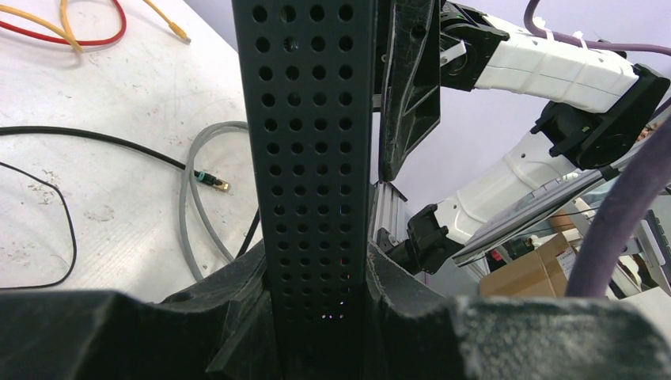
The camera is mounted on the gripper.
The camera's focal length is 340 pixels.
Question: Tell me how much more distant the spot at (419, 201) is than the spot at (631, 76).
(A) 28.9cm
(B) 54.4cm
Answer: B

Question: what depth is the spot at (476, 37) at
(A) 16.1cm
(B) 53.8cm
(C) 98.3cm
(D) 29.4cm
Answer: D

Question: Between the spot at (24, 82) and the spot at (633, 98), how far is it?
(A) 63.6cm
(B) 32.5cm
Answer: A

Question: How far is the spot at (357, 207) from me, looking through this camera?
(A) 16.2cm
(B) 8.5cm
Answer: B

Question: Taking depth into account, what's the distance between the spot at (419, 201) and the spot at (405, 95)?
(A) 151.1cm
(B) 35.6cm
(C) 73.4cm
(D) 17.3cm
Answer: C

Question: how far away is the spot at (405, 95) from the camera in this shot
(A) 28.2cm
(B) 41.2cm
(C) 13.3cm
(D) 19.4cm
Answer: D

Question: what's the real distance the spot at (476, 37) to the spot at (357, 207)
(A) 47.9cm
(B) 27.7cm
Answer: B

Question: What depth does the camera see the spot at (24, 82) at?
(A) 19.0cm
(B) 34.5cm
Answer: B

